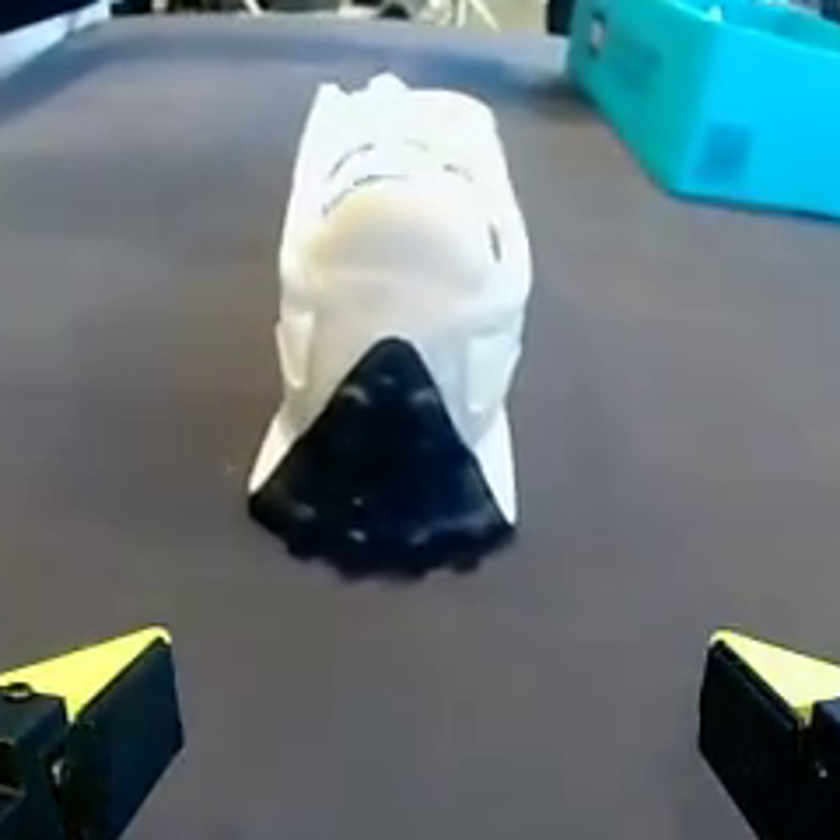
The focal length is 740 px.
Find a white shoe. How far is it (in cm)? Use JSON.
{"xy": [407, 271], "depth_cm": 19.5}
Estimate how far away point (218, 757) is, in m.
0.178
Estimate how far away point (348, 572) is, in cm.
23.8
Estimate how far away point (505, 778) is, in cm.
18.4
